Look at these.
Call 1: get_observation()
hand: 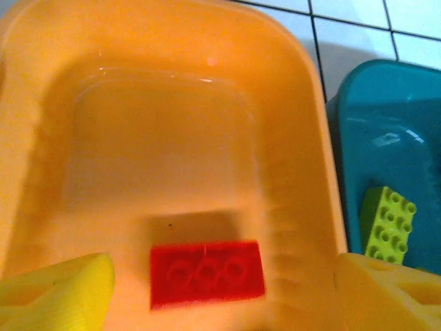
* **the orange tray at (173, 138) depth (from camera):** 0.191 m.
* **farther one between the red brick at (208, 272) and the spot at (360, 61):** The spot at (360, 61).
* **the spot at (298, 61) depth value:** 0.163 m.
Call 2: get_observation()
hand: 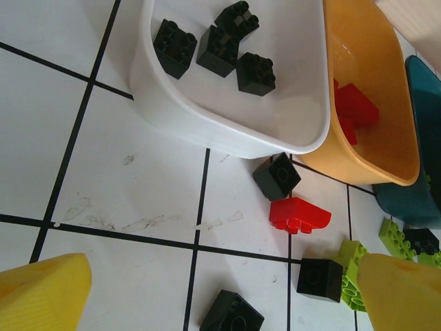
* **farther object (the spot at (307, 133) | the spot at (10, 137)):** The spot at (307, 133).
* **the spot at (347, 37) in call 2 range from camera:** 0.390 m.
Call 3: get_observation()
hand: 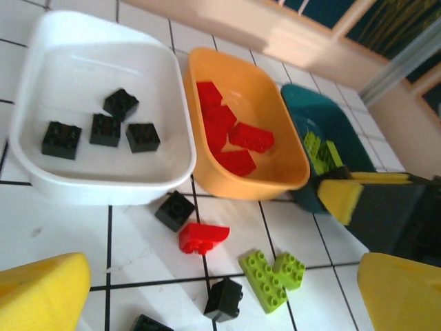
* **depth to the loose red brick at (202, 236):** 0.279 m.
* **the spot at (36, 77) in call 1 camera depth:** 0.138 m.
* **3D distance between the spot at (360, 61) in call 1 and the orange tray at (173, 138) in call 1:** 0.205 m.
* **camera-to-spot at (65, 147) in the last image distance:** 0.275 m.
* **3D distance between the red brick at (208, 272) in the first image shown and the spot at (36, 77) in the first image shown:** 0.136 m.
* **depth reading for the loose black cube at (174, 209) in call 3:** 0.295 m.
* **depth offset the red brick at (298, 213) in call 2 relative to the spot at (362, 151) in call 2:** -0.131 m.
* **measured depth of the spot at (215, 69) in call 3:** 0.452 m.
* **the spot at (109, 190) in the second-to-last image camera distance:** 0.180 m.
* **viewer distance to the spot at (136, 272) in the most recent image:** 0.261 m.
